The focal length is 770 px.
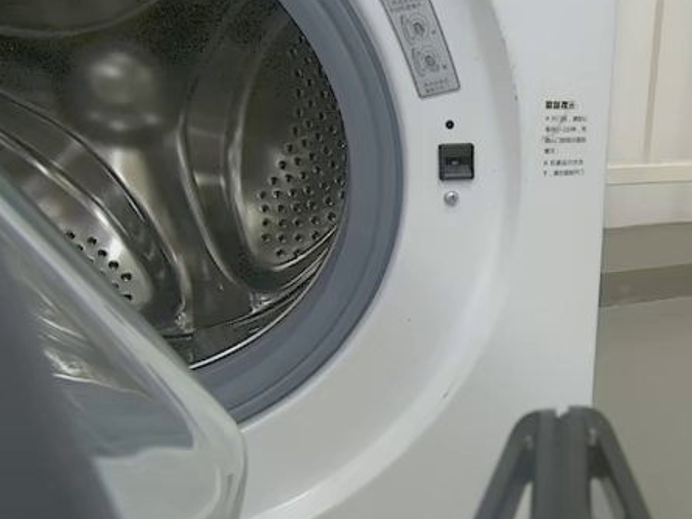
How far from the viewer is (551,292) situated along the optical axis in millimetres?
477

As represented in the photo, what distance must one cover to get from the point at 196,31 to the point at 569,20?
14.59 inches

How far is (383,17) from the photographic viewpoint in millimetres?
422

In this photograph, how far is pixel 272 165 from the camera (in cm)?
76.1

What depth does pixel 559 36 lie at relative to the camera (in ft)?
1.380

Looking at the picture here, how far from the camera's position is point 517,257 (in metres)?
0.465

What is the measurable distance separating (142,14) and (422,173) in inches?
13.13

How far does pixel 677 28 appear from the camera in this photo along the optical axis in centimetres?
130.7

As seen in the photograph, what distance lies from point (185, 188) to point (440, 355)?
1.126 feet

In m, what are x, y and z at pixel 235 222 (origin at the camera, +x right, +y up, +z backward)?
(-0.095, 0.032, -0.768)

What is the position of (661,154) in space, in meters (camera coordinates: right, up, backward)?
(0.590, 0.205, -1.387)

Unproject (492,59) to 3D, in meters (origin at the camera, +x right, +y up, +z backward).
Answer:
(0.080, 0.112, -0.431)

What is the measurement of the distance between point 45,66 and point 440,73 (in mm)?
390

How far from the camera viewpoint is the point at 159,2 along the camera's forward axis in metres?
0.677

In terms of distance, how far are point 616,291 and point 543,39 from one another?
3.186 feet

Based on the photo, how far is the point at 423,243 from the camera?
0.472 m

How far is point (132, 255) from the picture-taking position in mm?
770
